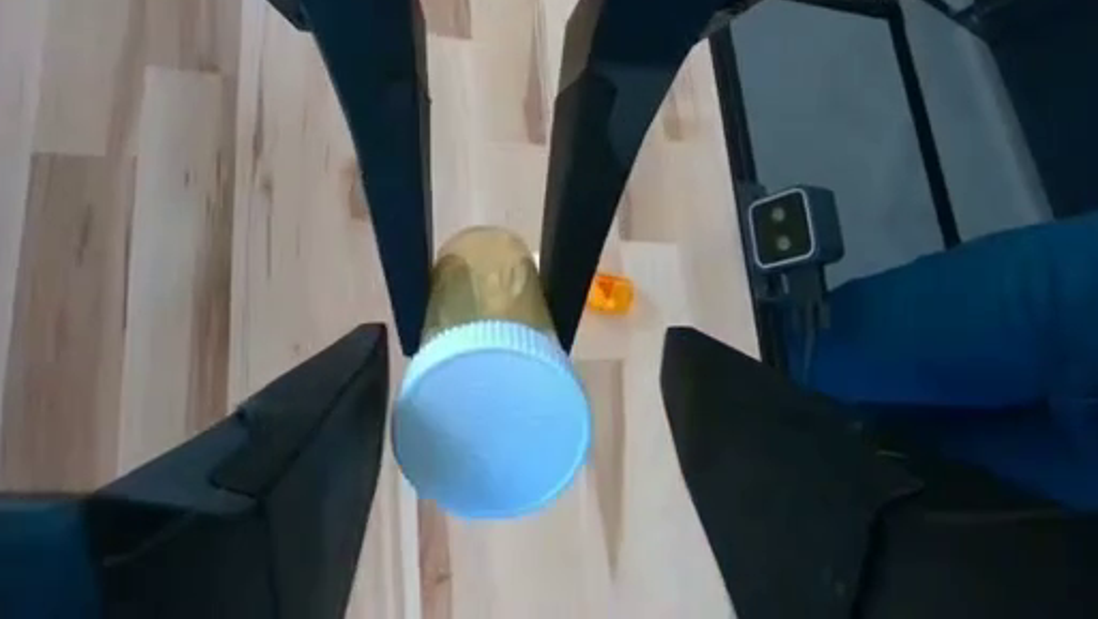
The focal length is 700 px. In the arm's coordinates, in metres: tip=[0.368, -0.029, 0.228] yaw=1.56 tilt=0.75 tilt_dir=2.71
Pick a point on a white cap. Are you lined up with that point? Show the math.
White cap: at (493, 405)
Where the gripper would land if it went straight down: (315, 434)
Gap right in the image ≈ -0.014 m, ignoring height (the point only appears right of the landing spot because of the viewpoint)
Gap up in the image ≈ -0.008 m, ignoring height (the point only appears above the landing spot because of the viewpoint)
Image right, in the arm's axes = (cos(yaw), sin(yaw)) = (cos(1.56), sin(1.56)) = (0.011, 1.000)
Image up, in the arm's axes = (-sin(yaw), cos(yaw)) = (-1.000, 0.011)
Move = gap right × image right + gap up × image up = -0.014 × (0.011, 1.000) + (-0.008) × (-1.000, 0.011) = (0.008, -0.014) m
New position = tip + move = (0.368, -0.029) + (0.008, -0.014) = (0.376, -0.043) m
Distance to move = √(0.008² + (-0.014)²) = 0.016 m
Lined up (within 0.02 m)? 0.016 < 0.02, so yes
